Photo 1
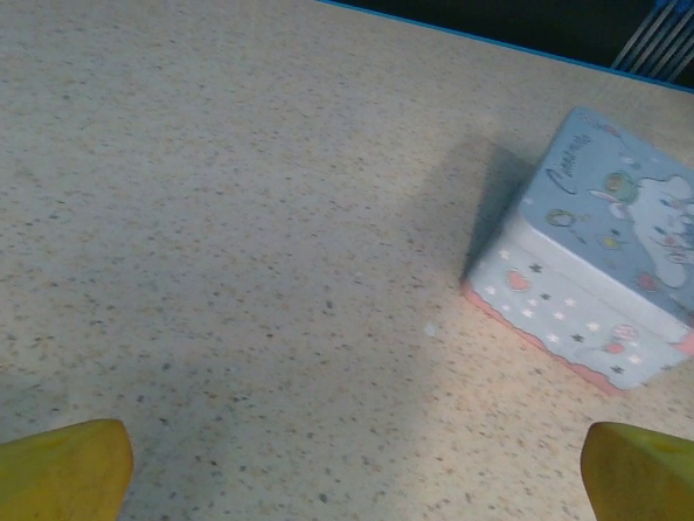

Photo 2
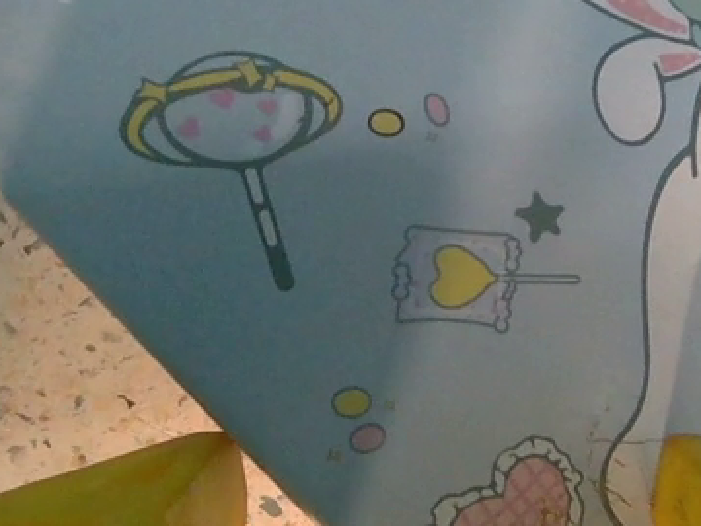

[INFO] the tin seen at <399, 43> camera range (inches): 3.4
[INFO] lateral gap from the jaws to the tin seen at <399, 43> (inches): 0.2 to the left
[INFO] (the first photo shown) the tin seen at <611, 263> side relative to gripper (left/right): right
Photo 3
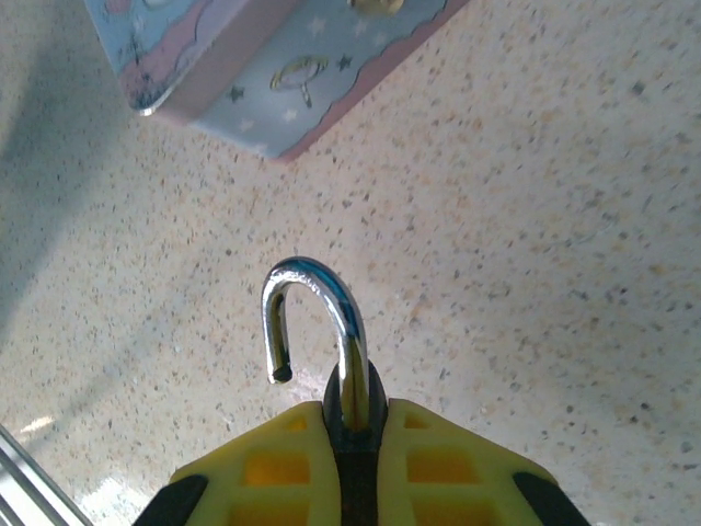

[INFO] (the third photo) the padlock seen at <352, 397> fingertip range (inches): 0.7
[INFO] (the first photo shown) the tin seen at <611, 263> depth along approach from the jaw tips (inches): 6.1
